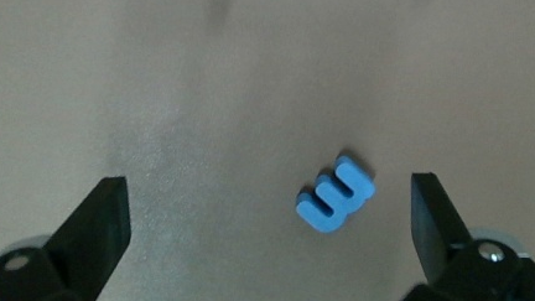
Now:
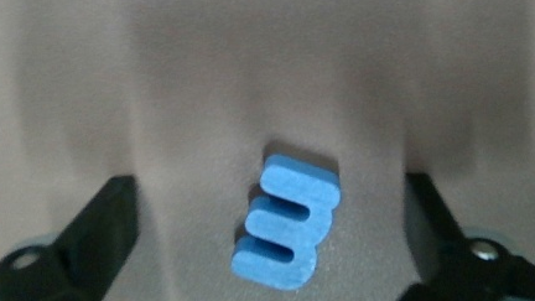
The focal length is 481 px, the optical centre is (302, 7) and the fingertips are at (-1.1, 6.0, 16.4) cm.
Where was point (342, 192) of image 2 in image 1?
[375, 190]
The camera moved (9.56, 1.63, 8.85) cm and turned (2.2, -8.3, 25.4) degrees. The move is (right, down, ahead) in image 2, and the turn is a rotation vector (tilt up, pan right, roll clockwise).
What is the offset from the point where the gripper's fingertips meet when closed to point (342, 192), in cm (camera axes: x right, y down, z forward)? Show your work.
Same point in image 1: (375, 190)
Lens distortion: small
With the camera's turn undone = (375, 190) rotated by (-2.2, 8.3, -25.4) degrees = (529, 152)
Disparity in x = 529 − 342 = 187 px
Pixels from centre = 529 − 302 = 227 px
Depth = (focal length × move right − pixels from centre × move ahead) / disparity = (481 × 9.56 − 227 × 8.85) / 187 = (4598.36 − 2008.95) / 187 = 2589.41 / 187 = 13.8 cm
Right of the camera = (x − centre x) × depth / focal length = (342 − 302) × 13.8 / 481 = 1.1 cm
Down from the camera = (y − centre y) × depth / focal length = (192 − 7) × 13.8 / 481 = 5.3 cm
From the fingertips = (right, down, depth) − fingertips = (1.1, 5.3, 13.8) − (-1.1, 6.0, 16.4) = (2.2, -0.7, -2.6) cm
If I closed now, would that point be between the fingertips? maybe
